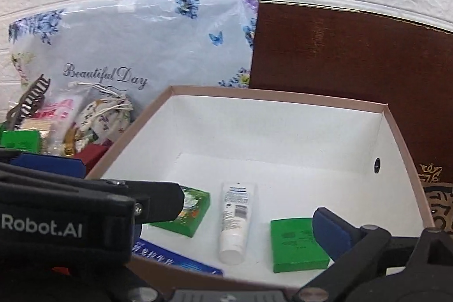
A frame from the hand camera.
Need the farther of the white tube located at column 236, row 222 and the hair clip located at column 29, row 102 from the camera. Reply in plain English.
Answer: Seen from the camera, of the white tube located at column 236, row 222 and the hair clip located at column 29, row 102 the further one is the hair clip.
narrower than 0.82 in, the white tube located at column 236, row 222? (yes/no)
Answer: no
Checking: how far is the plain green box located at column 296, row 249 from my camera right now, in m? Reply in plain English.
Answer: The plain green box located at column 296, row 249 lies at roughly 0.280 m from the camera.
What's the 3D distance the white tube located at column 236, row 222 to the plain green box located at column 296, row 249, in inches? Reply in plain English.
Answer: A straight line from the white tube located at column 236, row 222 to the plain green box located at column 296, row 249 would be 2.8 in long.
